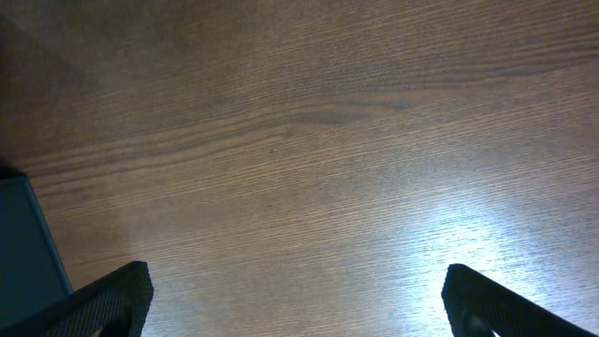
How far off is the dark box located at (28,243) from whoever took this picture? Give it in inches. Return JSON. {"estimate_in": 10.0}
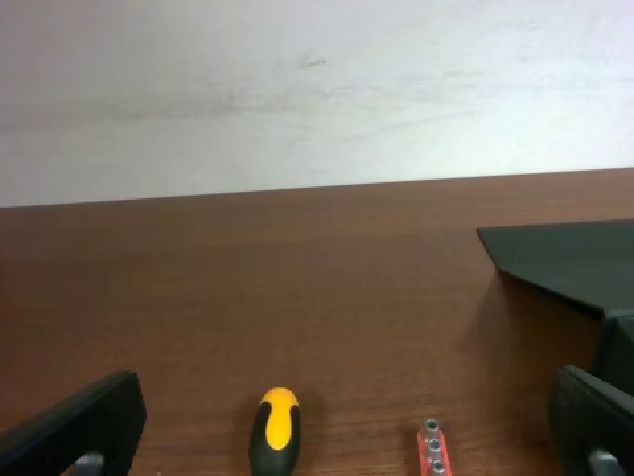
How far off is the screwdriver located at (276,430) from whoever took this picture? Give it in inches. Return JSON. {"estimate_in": 9.8}
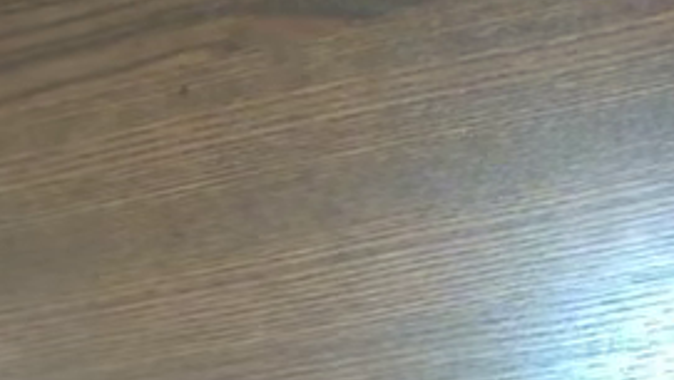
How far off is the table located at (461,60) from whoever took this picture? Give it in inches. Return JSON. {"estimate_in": 10.0}
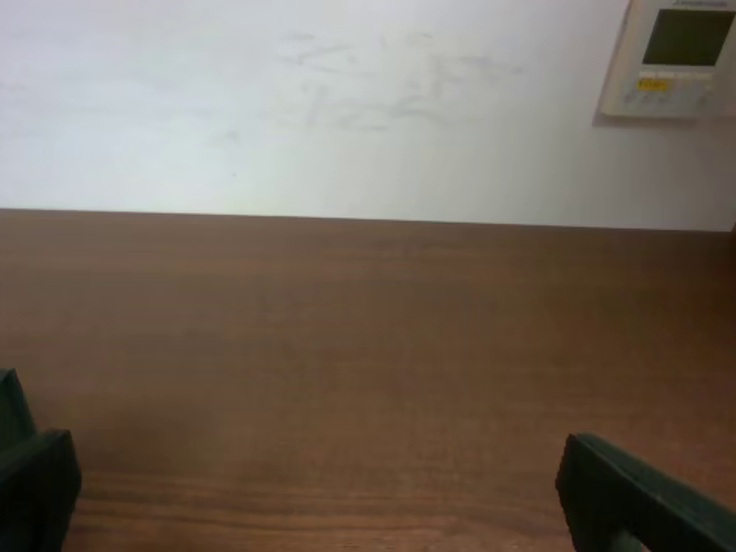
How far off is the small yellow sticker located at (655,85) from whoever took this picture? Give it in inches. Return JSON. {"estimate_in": 22.3}
